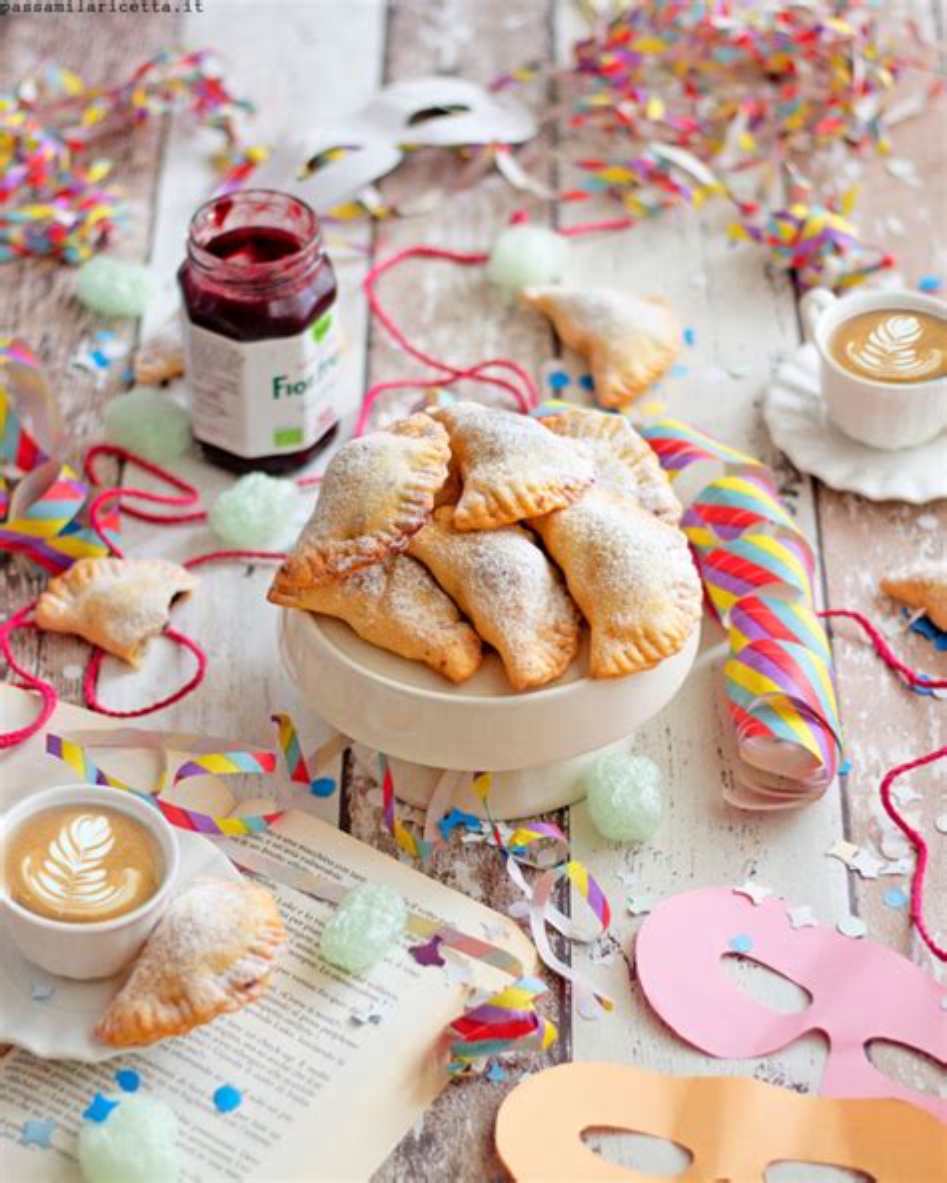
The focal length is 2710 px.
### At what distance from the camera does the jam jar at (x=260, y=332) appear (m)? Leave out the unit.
1.109

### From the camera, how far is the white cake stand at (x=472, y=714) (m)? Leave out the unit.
0.969

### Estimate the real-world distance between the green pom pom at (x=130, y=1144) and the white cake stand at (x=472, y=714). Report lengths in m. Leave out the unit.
0.192

